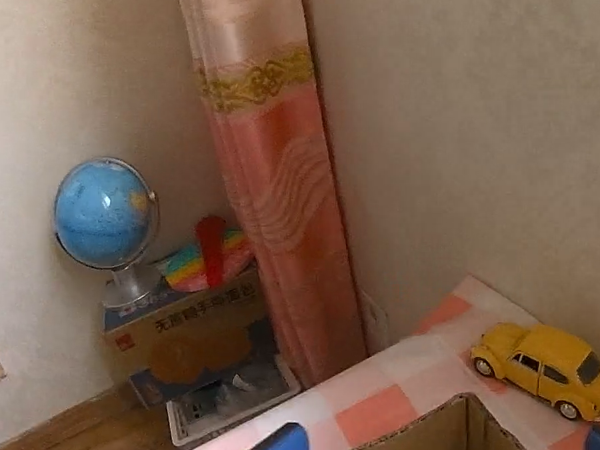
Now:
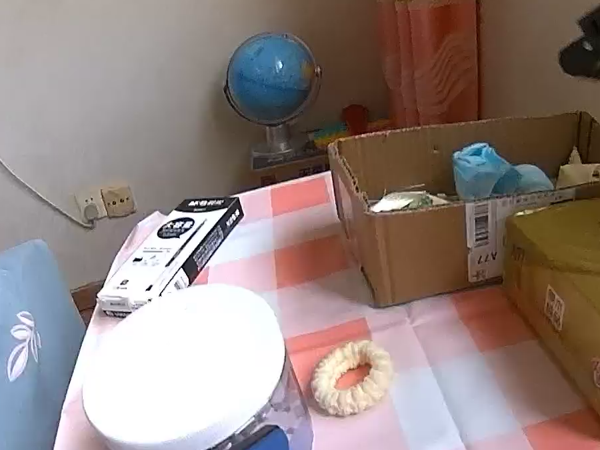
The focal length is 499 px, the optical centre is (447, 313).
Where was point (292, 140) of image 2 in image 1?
[143, 279]
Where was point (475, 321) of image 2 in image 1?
out of view
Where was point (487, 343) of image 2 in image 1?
out of view
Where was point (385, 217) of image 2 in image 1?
out of view
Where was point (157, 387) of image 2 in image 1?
out of view
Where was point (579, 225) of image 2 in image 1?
out of view
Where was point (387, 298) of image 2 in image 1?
out of view
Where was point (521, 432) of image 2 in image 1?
out of view
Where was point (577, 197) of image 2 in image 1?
out of view
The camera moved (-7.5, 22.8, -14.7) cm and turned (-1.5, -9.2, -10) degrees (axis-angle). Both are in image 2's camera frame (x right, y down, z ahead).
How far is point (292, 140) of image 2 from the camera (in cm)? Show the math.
Match in image 1: (143, 279)
Lens distortion: too large to triangulate
Depth by eye ~ 111.2 cm
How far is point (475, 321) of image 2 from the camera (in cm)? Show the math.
Match in image 1: out of view, so can't triangulate
Depth by eye ~ 30.6 cm
